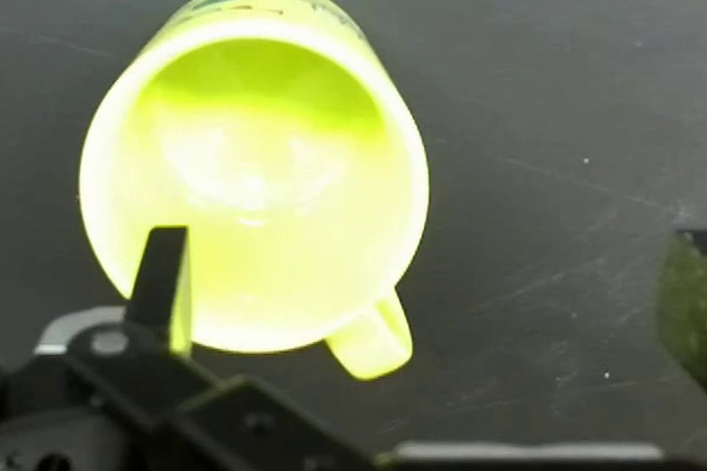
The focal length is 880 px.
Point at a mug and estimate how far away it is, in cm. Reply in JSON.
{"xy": [264, 181], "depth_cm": 30.4}
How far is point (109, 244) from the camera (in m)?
0.216
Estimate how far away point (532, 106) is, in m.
0.306
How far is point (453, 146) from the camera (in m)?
0.311
